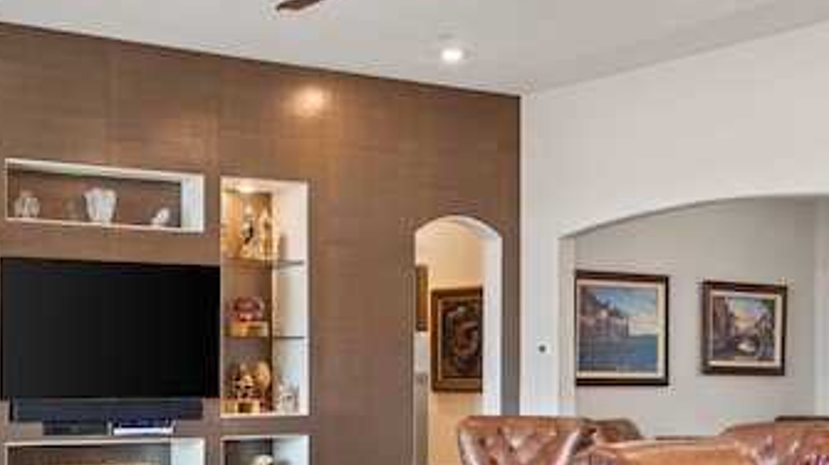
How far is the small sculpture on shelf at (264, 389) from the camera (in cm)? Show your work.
Edges: (262, 360), (263, 412)
Real size ≈ 35.5 cm
Size in the image = √((263 - 262)² + (412 - 360)²) = 52 px
Focal length ≈ 1390 px
Depth = focal length × real size / size in the image = 1390 × 35.5 / 52 = 948.9 cm
